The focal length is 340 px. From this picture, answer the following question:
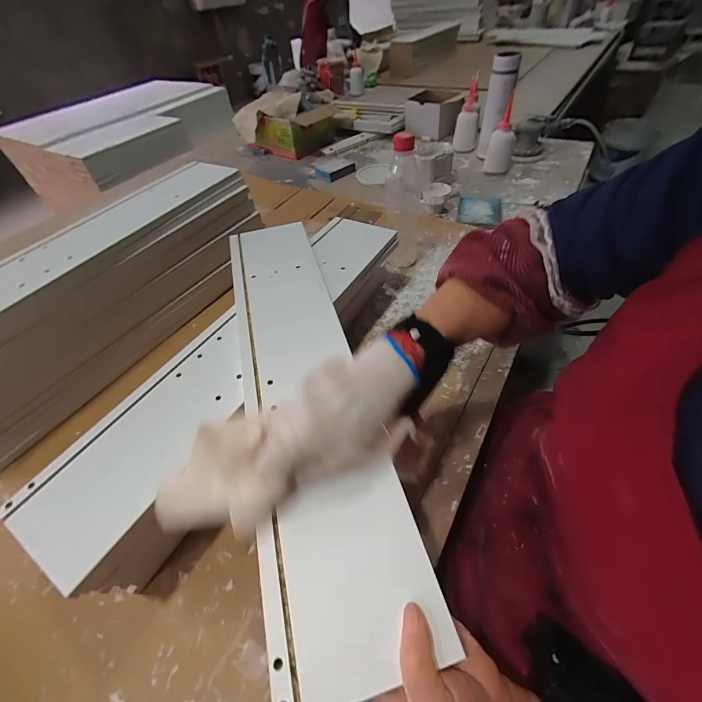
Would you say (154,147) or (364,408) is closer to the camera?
(364,408)

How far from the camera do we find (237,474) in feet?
0.862

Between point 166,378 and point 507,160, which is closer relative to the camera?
point 166,378

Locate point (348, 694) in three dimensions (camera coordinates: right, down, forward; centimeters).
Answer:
(-0.1, 20.6, 20.1)

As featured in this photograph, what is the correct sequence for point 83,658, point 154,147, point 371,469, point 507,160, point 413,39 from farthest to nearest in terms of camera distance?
point 413,39, point 154,147, point 507,160, point 83,658, point 371,469

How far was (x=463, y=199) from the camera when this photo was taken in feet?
2.648

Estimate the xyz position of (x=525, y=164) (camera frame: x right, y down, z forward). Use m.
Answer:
(0.478, -0.509, 0.916)

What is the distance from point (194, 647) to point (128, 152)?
67.42 inches

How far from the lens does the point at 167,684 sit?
0.295 meters

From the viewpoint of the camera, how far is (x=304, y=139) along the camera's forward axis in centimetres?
107.1

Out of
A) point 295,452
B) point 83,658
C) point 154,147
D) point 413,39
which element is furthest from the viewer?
point 413,39

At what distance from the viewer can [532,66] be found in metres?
1.627

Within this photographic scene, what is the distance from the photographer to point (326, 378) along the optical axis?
0.268 metres

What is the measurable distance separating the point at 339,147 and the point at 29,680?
50.13 inches

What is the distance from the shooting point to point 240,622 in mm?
319

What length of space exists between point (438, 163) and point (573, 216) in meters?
0.656

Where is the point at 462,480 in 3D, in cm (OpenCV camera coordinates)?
(13.1, 15.2, 39.4)

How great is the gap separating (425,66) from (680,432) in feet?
7.740

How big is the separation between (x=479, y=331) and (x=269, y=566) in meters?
0.254

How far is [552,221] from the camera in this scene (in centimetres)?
27.5

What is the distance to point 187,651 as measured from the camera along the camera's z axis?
30.8 centimetres

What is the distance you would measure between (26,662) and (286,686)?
0.296 metres

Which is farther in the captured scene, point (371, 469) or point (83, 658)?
point (83, 658)
